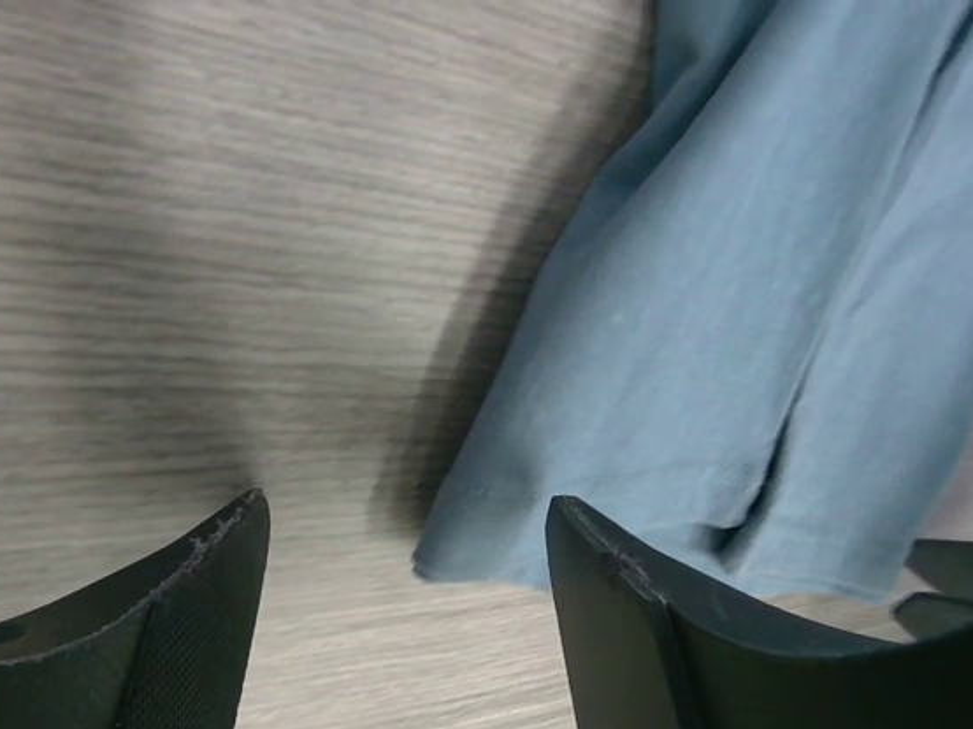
### How far should the end effector advance along its axis to be level with the cloth @ (743, 368), in mm?
55 millimetres

### Lateral shift needed to align the end effector with the cloth @ (743, 368), in mm?
94 millimetres right

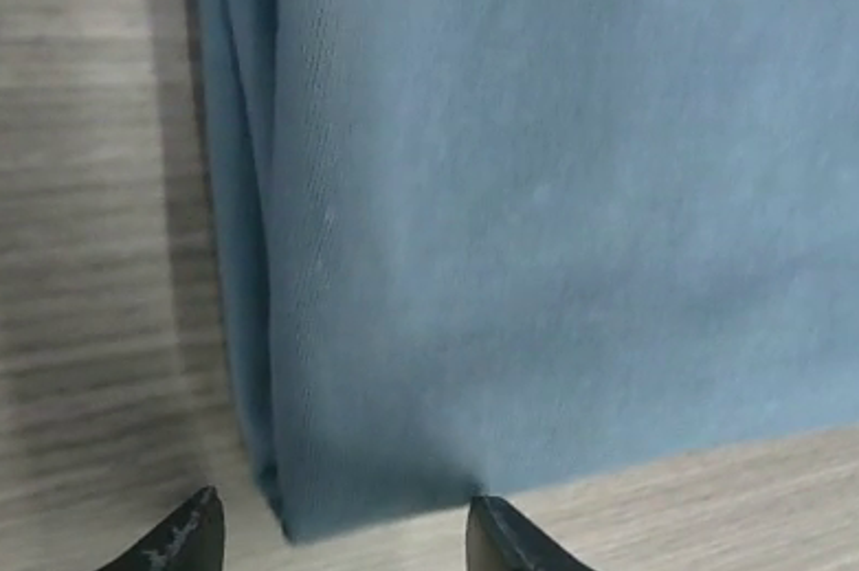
### How far should the end effector advance along its axis to be level with the cloth @ (609, 172), in mm?
44 millimetres

### Lateral shift needed to align the end effector with the cloth @ (609, 172), in mm?
45 millimetres right

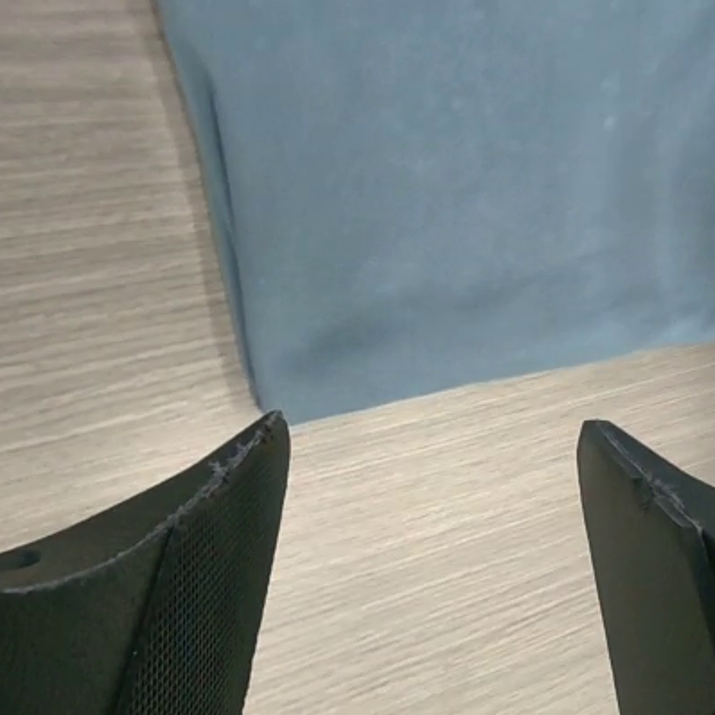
### How far should the end effector advance along its axis to be level with the cloth @ (478, 121), in mm?
168 millimetres

### Lateral shift needed to align the end effector with the cloth @ (478, 121), in mm?
15 millimetres right

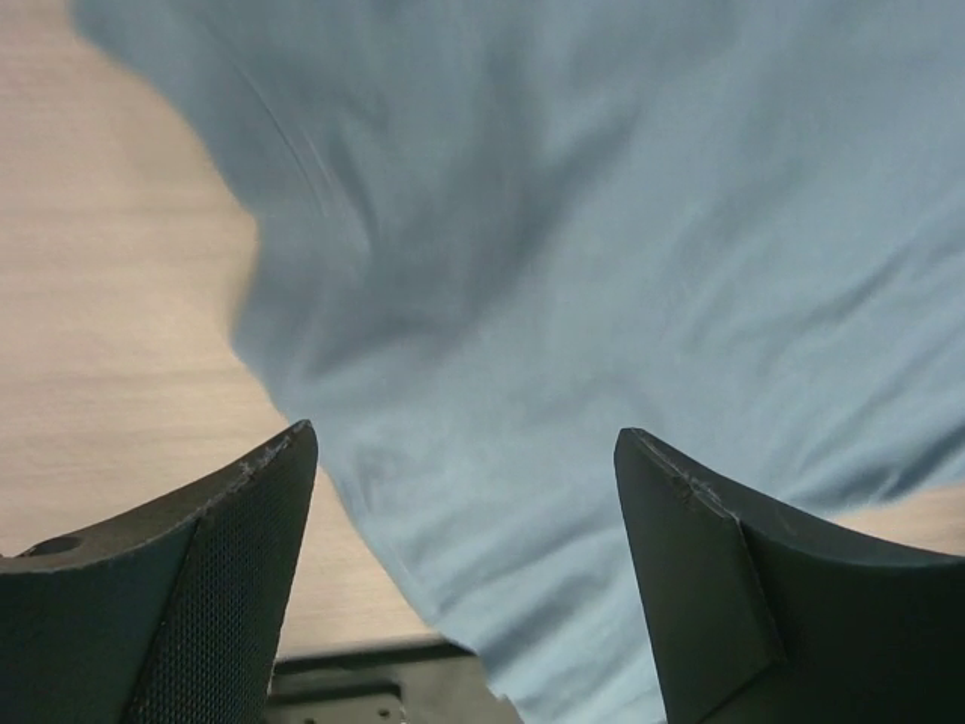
### How far should the end effector advance along its axis to be level with the cloth @ (561, 222), in mm?
112 millimetres

### Lateral shift needed to align the end effector with the cloth @ (561, 222), in mm?
35 millimetres right

